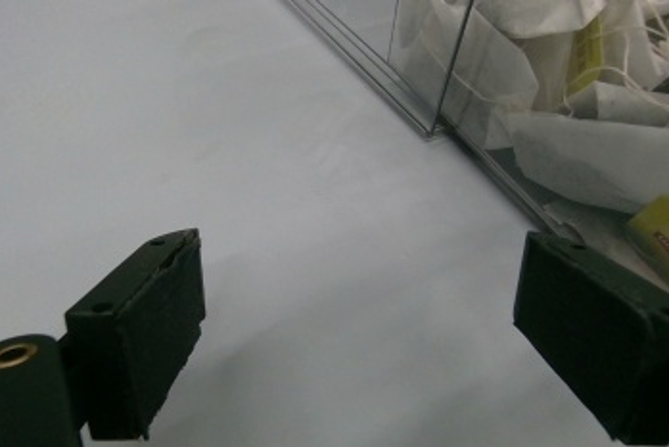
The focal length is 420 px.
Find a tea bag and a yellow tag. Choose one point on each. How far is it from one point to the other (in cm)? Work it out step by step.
Tea bag: at (531, 18), depth ≈ 11.7 cm
Yellow tag: at (587, 43), depth ≈ 11.0 cm
Difference across the image ≈ 1.5 cm
Depth difference = 11.7 - 11.0 = 0.7 cm
Total distance = sqrt(difference across the image^2 + depth difference^2) = sqrt(1.5^2 + 0.7^2) = 1.7 cm
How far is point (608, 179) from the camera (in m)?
0.11
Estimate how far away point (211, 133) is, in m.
0.17
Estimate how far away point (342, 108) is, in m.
0.17
